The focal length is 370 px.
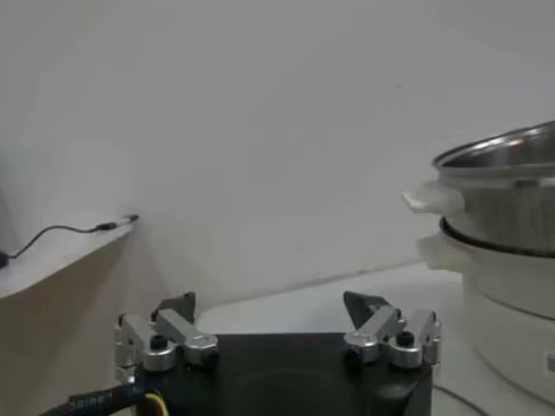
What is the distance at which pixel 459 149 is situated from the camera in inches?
18.75

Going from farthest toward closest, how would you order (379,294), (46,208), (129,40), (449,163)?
(46,208), (129,40), (379,294), (449,163)

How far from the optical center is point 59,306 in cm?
76.9

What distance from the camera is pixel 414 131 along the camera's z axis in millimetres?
680

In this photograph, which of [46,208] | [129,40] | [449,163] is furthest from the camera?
[46,208]

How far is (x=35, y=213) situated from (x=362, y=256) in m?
0.674

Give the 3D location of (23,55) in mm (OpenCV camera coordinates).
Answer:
(-499, -298, 690)

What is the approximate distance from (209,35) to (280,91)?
6.47 inches

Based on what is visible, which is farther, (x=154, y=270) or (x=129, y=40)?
(x=154, y=270)

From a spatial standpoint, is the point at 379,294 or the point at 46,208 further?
the point at 46,208

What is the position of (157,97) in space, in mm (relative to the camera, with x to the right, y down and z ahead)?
(-228, -209, 691)

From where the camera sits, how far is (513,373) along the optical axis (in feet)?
1.184

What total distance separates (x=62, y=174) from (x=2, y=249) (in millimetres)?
221

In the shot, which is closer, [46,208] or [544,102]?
[544,102]

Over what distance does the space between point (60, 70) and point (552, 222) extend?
0.795m

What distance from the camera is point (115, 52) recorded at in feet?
2.234

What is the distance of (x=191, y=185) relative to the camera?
2.347 feet

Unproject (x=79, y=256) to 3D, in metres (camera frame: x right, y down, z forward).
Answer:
(-0.301, 0.073, 0.542)

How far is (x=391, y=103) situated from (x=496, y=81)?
17.5cm

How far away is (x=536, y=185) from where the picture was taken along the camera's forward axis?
293 mm

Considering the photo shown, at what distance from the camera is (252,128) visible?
0.692m

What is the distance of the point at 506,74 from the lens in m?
0.655

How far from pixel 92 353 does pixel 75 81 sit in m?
0.572
